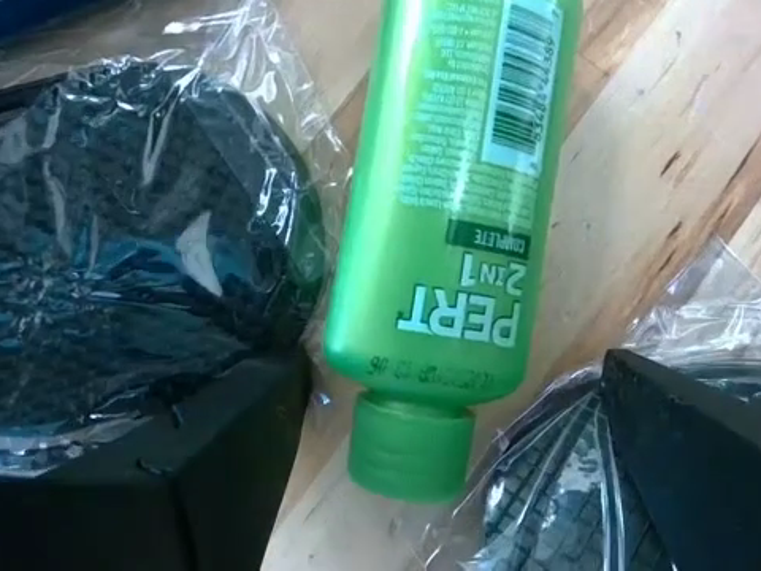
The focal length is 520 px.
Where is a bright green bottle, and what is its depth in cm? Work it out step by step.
Location: (441, 206)
Edge pixels: (344, 226), (541, 258)
Size in the image = √((541 - 344)² + (258 - 226)²) = 200 px
True size ≈ 3.1 cm
Depth = focal length × true size / size in the image = 520 × 3.1 / 200 = 8.1 cm
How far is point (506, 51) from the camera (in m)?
0.075
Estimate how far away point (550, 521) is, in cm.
9.9
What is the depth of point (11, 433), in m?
0.088
